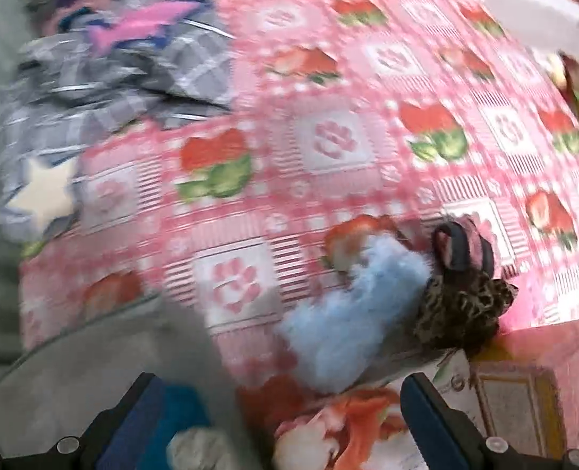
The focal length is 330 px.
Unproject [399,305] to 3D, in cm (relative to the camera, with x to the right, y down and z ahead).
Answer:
(8.3, 5.1, 23.1)

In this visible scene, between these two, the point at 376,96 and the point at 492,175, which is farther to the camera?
the point at 376,96

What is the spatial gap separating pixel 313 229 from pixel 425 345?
13.8 centimetres

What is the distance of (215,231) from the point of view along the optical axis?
0.967 feet

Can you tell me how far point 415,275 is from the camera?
238mm

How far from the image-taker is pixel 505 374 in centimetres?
15.1

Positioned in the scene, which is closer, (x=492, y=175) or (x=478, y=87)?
(x=492, y=175)

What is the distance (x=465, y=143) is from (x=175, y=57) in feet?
1.081

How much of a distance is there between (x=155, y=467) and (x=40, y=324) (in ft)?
0.674

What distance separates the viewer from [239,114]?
1.119 feet

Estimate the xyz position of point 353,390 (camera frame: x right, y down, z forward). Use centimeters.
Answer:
(4.4, 10.3, 19.9)

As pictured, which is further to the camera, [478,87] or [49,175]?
[478,87]

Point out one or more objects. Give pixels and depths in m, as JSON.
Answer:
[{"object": "grey bin", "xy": [77, 352], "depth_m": 0.189}, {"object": "open printed box", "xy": [517, 405], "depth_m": 0.138}, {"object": "pink-and-dark scrunchie", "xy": [459, 246], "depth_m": 0.233}, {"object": "leopard-print scrunchie", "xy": [464, 309], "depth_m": 0.208}]

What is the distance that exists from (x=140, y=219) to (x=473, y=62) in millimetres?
488

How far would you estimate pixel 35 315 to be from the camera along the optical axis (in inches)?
10.57

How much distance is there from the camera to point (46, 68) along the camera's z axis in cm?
28.3

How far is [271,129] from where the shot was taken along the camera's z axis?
0.332 meters

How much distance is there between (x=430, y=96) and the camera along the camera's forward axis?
35.1 centimetres
